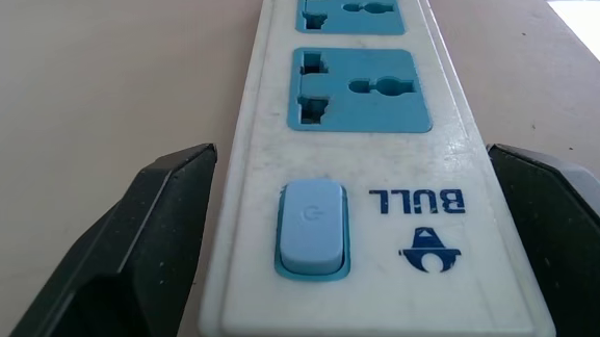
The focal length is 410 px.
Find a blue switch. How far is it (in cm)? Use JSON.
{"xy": [313, 226], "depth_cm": 7.1}
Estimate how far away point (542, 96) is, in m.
0.152
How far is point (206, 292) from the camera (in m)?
0.068
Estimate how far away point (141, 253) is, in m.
0.068
